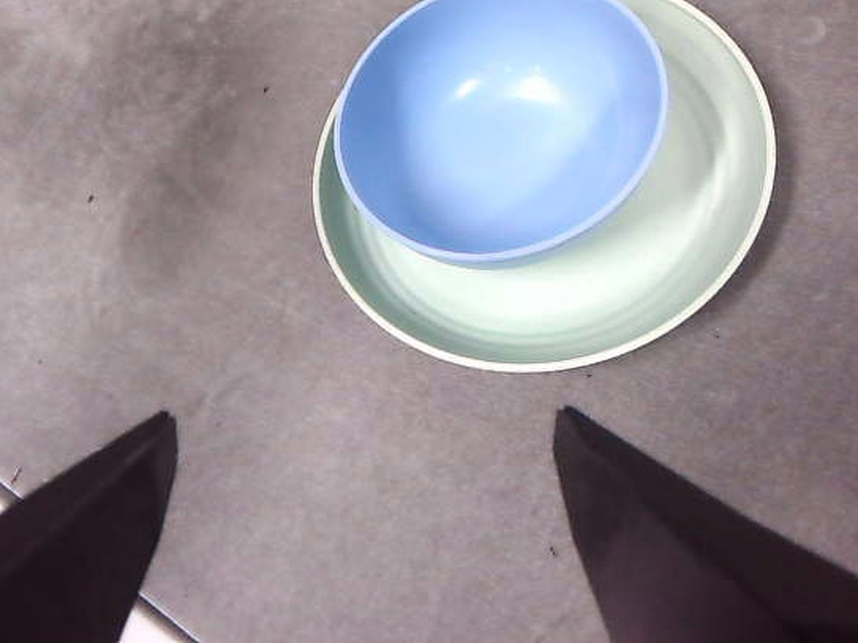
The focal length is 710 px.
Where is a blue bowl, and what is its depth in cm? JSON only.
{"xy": [501, 116], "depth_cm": 35.5}
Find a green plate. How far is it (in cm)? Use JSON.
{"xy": [684, 280], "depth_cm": 29.0}
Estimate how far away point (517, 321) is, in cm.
31.3
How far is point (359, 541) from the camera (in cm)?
30.2
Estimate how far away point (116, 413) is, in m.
0.360
